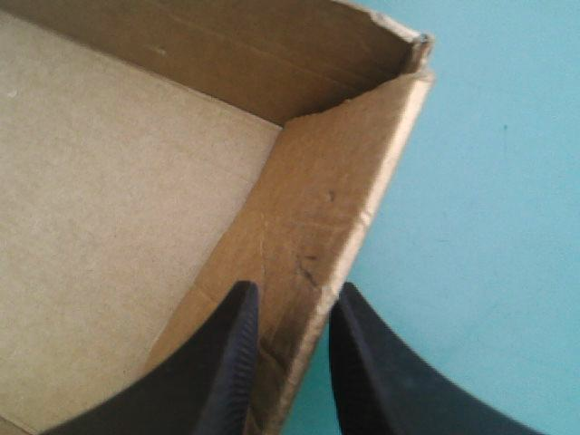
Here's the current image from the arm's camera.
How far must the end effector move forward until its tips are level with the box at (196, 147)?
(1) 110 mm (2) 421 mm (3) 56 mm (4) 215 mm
1
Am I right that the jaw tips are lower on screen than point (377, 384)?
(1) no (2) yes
1
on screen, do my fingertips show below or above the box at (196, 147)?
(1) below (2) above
1
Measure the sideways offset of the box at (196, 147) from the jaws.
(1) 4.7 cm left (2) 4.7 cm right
1
